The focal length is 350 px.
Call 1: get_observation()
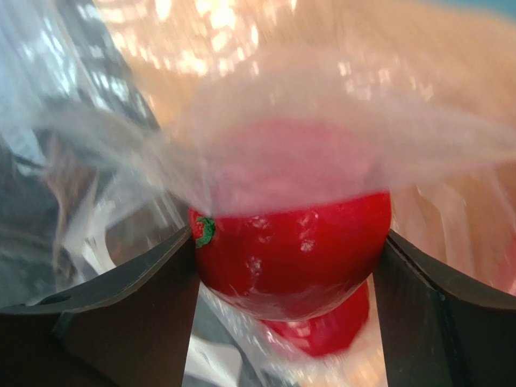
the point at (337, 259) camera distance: 10.9 cm
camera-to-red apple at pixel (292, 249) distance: 10.6 cm
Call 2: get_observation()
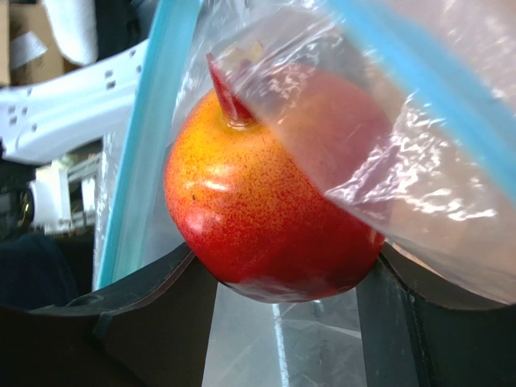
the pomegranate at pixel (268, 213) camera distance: 8.5 cm
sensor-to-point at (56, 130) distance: 32.9 cm
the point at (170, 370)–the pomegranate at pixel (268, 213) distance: 4.6 cm
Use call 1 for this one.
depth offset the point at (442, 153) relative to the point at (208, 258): 9.1 cm
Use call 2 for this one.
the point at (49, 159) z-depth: 35.8 cm
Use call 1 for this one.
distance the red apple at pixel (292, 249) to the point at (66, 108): 29.7 cm
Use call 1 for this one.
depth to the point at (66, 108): 32.2 cm
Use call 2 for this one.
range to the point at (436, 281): 8.2 cm
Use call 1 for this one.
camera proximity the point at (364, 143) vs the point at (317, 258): the point at (317, 258)
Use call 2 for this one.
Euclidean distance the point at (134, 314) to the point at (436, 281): 6.9 cm
